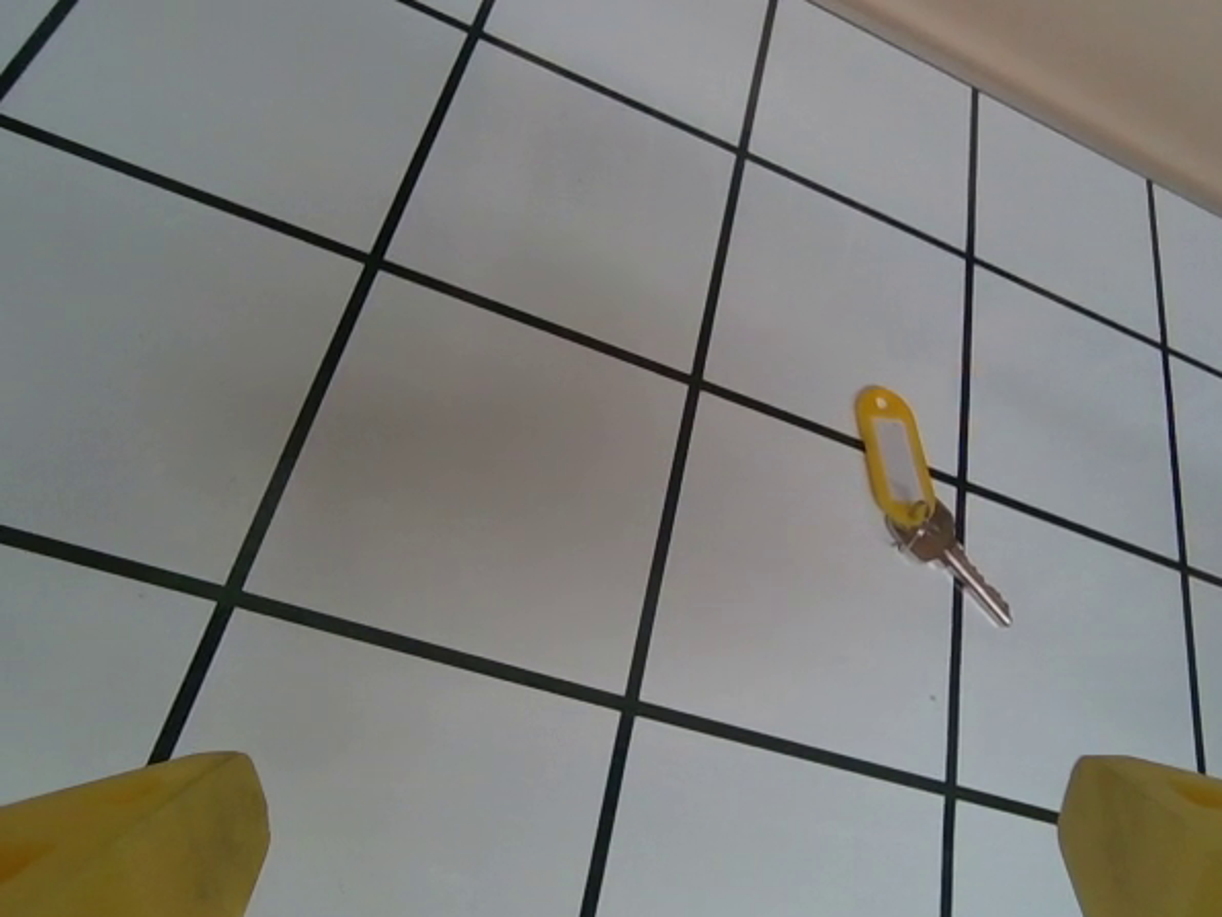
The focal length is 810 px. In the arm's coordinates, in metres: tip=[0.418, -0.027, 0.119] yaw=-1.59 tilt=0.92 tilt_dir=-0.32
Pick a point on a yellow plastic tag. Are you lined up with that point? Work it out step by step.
Yellow plastic tag: at (886, 421)
Where the gripper would land if it went straight down: (487, 817)
Offset right in the picture ≈ 0.122 m
Offset up in the picture ≈ 0.125 m
Picture right, in the arm's axes = (cos(yaw), sin(yaw)) = (cos(-1.59), sin(-1.59)) = (-0.019, -1.000)
Picture up, in the arm's axes = (-sin(yaw), cos(yaw)) = (1.000, -0.019)
Move = offset right × picture right + offset up × picture up = 0.122 × (-0.019, -1.000) + 0.125 × (1.000, -0.019) = (0.123, -0.124) m
Goal = tip + move = (0.418, -0.027) + (0.123, -0.124) = (0.541, -0.151) m
Length of the move = √(0.123² + (-0.124)²) = 0.175 m
Lined up (within 0.02 m)? 0.175 ≥ 0.02, so no
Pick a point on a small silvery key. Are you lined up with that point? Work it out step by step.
Small silvery key: at (923, 524)
Where the gripper would land if it went straight down: (487, 817)
Offset right in the picture ≈ 0.122 m
Offset up in the picture ≈ 0.084 m
Picture right, in the arm's axes = (cos(yaw), sin(yaw)) = (cos(-1.59), sin(-1.59)) = (-0.019, -1.000)
Picture up, in the arm's axes = (-sin(yaw), cos(yaw)) = (1.000, -0.019)
Move = offset right × picture right + offset up × picture up = 0.122 × (-0.019, -1.000) + 0.084 × (1.000, -0.019) = (0.082, -0.124) m
Goal = tip + move = (0.418, -0.027) + (0.082, -0.124) = (0.500, -0.151) m
Length of the move = √(0.082² + (-0.124)²) = 0.149 m
Lined up (within 0.02 m)? 0.149 ≥ 0.02, so no
